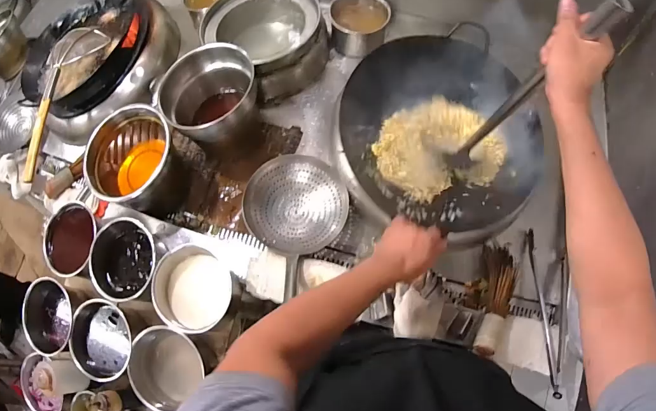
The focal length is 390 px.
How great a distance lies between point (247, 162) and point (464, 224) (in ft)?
1.785

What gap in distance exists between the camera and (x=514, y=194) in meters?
0.733

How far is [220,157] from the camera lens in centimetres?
93.1

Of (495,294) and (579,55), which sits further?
(495,294)

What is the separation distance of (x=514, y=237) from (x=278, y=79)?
0.718 metres

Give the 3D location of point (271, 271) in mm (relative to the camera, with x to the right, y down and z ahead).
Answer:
(-121, 138, 811)

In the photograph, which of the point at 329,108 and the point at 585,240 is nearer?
the point at 585,240

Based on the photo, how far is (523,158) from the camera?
0.736 metres

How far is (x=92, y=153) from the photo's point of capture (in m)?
0.778

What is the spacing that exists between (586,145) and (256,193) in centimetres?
67.3

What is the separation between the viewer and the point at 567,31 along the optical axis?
13.77 inches

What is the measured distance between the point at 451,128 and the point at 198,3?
0.857 metres

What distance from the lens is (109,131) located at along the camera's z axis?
30.53 inches

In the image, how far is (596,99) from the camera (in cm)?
89.7

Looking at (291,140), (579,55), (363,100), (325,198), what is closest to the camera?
(579,55)

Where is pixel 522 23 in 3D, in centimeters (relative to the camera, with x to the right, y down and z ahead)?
(41.6, -41.0, 71.8)

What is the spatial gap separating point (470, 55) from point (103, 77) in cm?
94.4

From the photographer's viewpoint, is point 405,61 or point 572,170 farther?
point 405,61

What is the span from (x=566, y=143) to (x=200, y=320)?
683mm

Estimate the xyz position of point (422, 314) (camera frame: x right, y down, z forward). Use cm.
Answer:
(17.6, 20.8, 70.6)

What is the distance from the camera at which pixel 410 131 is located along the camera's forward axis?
0.810 meters

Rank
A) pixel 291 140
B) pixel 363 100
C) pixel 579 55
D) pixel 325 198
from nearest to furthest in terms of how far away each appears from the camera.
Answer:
pixel 579 55 < pixel 363 100 < pixel 325 198 < pixel 291 140

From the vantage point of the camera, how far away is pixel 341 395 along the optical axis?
352 millimetres
